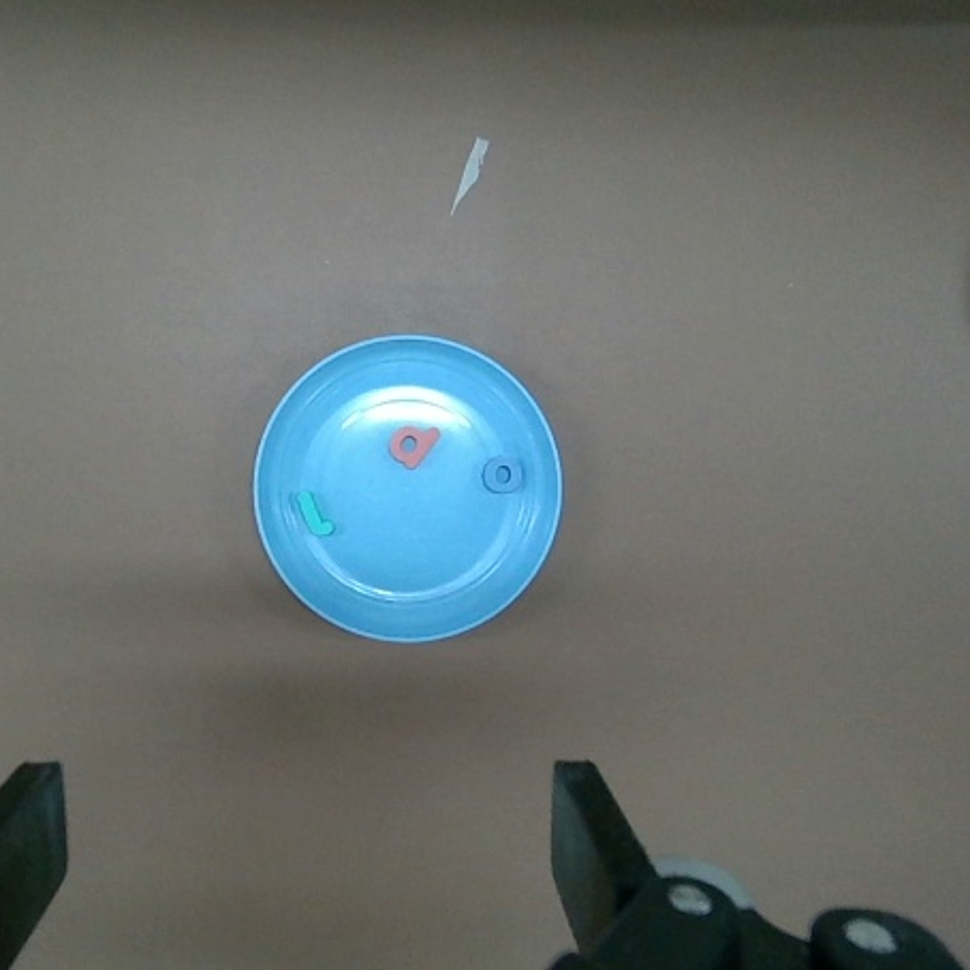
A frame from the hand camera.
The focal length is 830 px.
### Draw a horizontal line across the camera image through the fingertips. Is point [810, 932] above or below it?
below

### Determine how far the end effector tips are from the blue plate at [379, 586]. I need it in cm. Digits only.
39.0

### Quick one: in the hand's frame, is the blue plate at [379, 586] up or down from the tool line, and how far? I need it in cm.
5.2 down

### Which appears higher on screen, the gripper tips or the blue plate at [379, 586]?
the blue plate at [379, 586]

